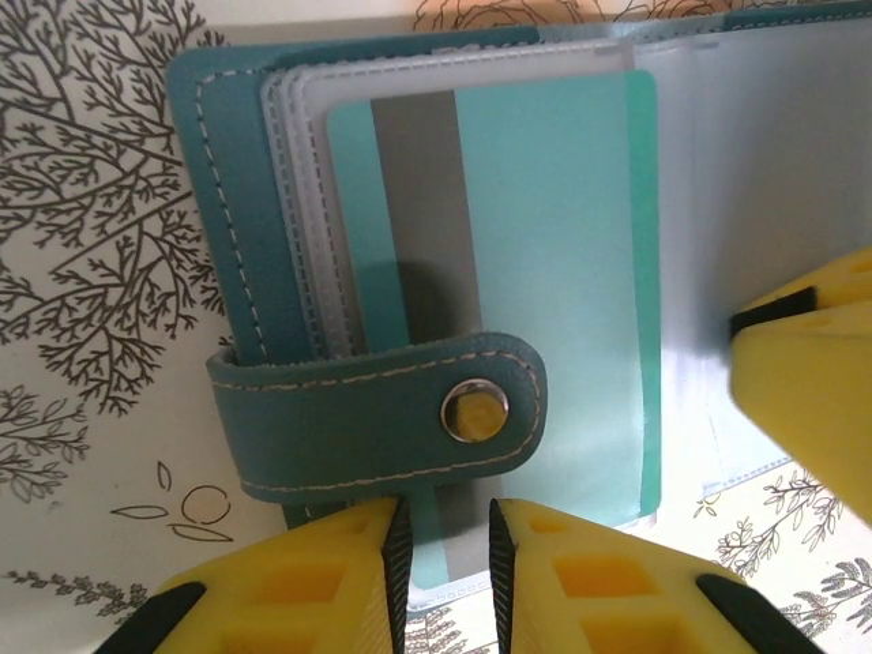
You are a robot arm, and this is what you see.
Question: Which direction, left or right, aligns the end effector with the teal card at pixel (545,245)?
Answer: right

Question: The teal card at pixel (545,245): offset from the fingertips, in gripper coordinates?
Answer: 1.6 centimeters right, 4.6 centimeters up, 1.6 centimeters forward

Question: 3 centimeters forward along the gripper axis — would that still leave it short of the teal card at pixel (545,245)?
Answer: no

